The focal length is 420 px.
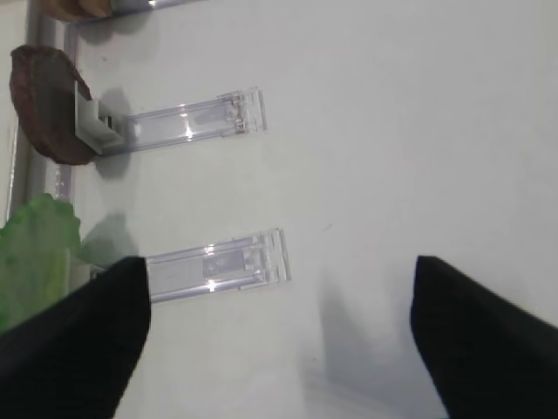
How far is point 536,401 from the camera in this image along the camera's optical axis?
0.067 metres

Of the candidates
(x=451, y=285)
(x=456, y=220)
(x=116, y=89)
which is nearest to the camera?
(x=451, y=285)

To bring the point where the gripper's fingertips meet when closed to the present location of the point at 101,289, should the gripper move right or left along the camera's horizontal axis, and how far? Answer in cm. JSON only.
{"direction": "left", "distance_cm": 4.0}

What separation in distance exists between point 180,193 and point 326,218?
11.6 centimetres

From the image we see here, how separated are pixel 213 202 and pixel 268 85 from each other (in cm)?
11.2

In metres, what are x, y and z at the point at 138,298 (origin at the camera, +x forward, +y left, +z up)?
(0.112, 0.038, -0.027)

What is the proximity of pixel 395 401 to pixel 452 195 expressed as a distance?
0.145 metres

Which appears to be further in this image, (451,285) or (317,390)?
(317,390)

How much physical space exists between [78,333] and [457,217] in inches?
10.84

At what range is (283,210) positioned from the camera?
1.053 feet

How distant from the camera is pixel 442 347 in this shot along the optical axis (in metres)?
0.103

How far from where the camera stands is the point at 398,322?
283 mm

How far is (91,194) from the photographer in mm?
345

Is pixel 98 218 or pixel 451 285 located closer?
pixel 451 285

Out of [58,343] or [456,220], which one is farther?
[456,220]

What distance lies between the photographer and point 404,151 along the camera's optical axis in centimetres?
32.7

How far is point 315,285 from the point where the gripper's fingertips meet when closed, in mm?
181

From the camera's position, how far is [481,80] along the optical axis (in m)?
0.340

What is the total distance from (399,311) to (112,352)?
0.737ft

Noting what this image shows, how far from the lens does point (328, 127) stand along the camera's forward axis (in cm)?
34.2

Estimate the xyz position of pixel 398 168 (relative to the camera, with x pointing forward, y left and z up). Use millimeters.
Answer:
(323, -89, 21)

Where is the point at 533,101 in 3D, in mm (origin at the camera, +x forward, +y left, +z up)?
(329, -193, 72)

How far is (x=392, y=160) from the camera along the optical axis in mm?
325

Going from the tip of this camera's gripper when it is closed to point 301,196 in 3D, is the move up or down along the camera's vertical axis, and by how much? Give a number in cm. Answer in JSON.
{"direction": "up", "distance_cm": 2.5}

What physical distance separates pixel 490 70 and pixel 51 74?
12.98 inches

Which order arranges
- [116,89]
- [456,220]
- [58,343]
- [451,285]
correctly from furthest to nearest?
[116,89], [456,220], [451,285], [58,343]

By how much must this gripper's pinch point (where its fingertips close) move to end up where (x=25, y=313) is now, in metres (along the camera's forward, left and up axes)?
(0.109, 0.137, -0.038)
